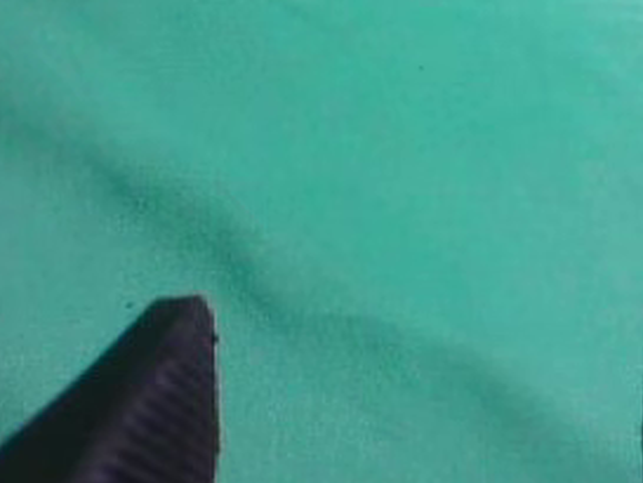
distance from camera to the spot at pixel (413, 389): 24.3 cm
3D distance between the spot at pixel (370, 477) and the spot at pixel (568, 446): 4.0 cm
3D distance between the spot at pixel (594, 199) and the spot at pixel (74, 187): 12.4 cm
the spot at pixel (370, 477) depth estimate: 22.9 cm
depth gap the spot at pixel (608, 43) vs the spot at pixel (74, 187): 4.3 cm
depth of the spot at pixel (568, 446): 23.4 cm
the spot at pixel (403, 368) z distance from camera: 24.6 cm
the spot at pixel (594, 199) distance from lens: 28.0 cm
